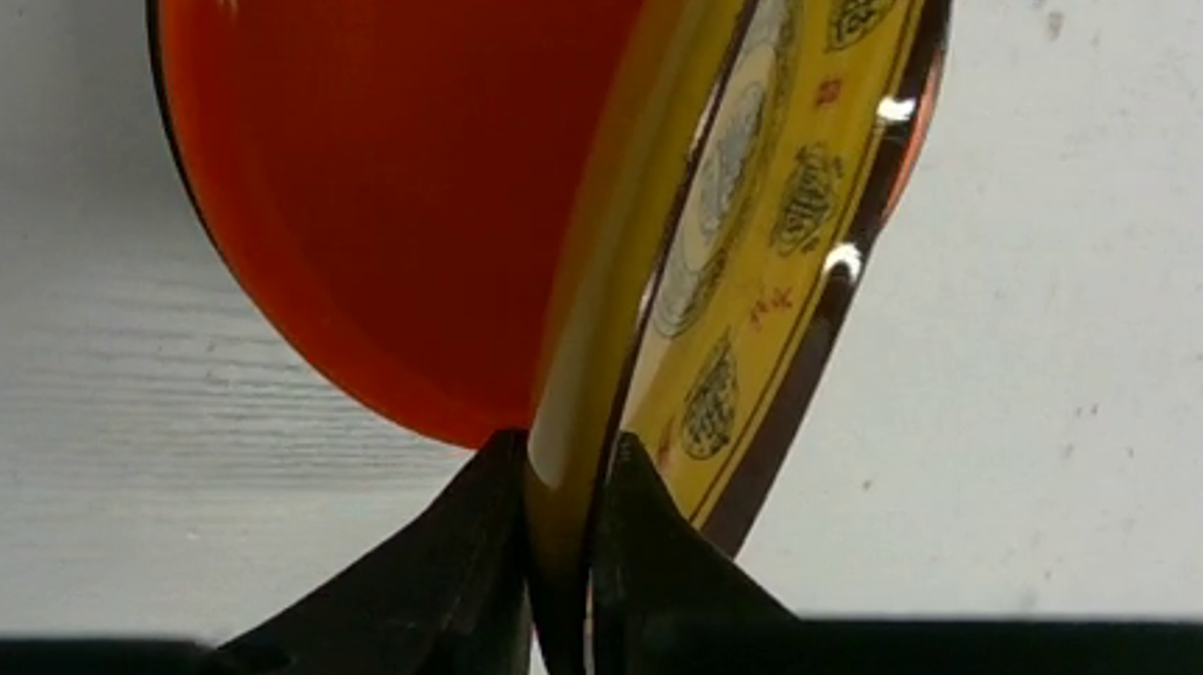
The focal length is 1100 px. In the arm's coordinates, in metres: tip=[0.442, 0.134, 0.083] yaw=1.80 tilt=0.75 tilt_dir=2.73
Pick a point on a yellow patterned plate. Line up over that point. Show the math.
Yellow patterned plate: pixel (822, 152)
Where the gripper would land: (470, 381)
Gap right in the picture ~ 0.047 m
Gap up in the picture ~ 0.037 m
Picture right, in the arm's axes = (cos(yaw), sin(yaw)) = (cos(1.80), sin(1.80)) = (-0.227, 0.974)
Picture up, in the arm's axes = (-sin(yaw), cos(yaw)) = (-0.974, -0.227)
Move = gap right * picture right + gap up * picture up = 0.047 * (-0.227, 0.974) + 0.037 * (-0.974, -0.227) = (-0.047, 0.037) m
Target = tip + move = (0.442, 0.134) + (-0.047, 0.037) = (0.395, 0.171) m
Length of the move = sqrt((-0.047)**2 + 0.037**2) = 0.060 m
Already lined up (within 0.02 m)? 0.060 >= 0.02, so no
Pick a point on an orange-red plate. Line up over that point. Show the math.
Orange-red plate: pixel (434, 68)
Where the gripper would land: (470, 381)
Gap right in the picture ~ -0.003 m
Gap up in the picture ~ 0.050 m
Picture right, in the arm's axes = (cos(yaw), sin(yaw)) = (cos(1.80), sin(1.80)) = (-0.227, 0.974)
Picture up, in the arm's axes = (-sin(yaw), cos(yaw)) = (-0.974, -0.227)
Move = gap right * picture right + gap up * picture up = -0.003 * (-0.227, 0.974) + 0.050 * (-0.974, -0.227) = (-0.048, -0.014) m
Target = tip + move = (0.442, 0.134) + (-0.048, -0.014) = (0.394, 0.120) m
Length of the move = sqrt((-0.048)**2 + (-0.014)**2) = 0.050 m
Already lined up (within 0.02 m)? 0.050 >= 0.02, so no
